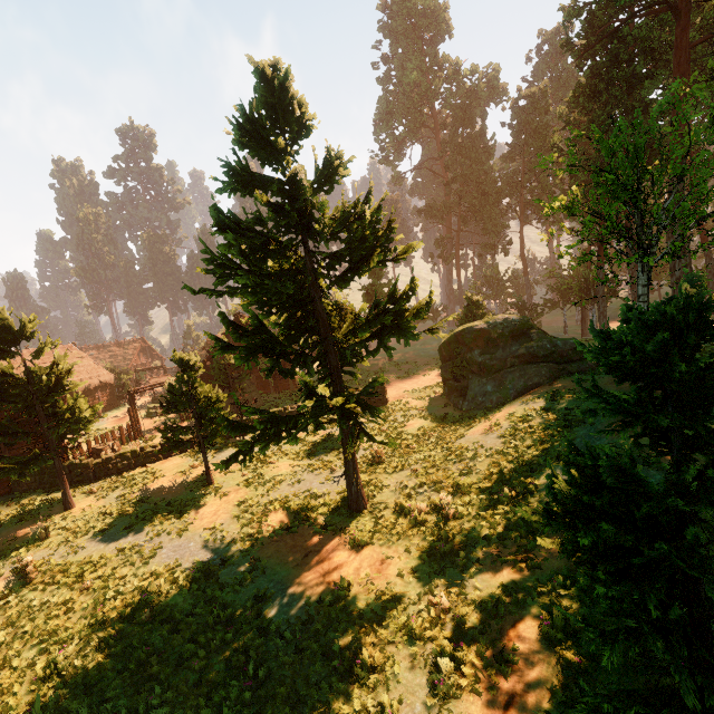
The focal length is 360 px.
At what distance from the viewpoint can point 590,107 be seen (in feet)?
86.5

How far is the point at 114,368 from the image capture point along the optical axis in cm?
4444

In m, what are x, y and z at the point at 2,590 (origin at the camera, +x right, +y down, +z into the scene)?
(-11.21, 7.40, 11.30)

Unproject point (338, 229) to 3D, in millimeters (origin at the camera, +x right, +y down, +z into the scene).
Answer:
(-529, -3673, 10266)

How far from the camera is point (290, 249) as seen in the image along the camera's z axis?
10.9 meters

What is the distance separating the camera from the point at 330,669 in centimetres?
772

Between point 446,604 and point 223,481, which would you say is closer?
point 446,604

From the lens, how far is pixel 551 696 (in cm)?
593

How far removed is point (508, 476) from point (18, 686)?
46.9 feet

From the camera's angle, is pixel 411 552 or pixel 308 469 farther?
pixel 308 469

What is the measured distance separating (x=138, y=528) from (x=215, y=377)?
14685mm

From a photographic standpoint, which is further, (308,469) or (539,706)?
(308,469)

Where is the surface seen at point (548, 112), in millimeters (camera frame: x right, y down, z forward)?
(24318, -31124, 45375)

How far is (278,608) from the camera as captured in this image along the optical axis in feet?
31.7

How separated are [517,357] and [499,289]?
34.8 metres

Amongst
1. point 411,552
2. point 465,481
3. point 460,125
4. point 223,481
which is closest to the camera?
point 411,552

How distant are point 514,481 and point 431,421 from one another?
8.88 metres

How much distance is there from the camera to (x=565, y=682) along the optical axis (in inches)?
238

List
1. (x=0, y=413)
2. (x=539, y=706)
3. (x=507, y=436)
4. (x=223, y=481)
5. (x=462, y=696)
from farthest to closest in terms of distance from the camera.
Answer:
(x=0, y=413) → (x=223, y=481) → (x=507, y=436) → (x=462, y=696) → (x=539, y=706)

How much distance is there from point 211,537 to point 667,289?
260 ft

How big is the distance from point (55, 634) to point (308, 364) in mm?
10015

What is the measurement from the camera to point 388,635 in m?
8.18

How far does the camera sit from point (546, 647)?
22.2 feet
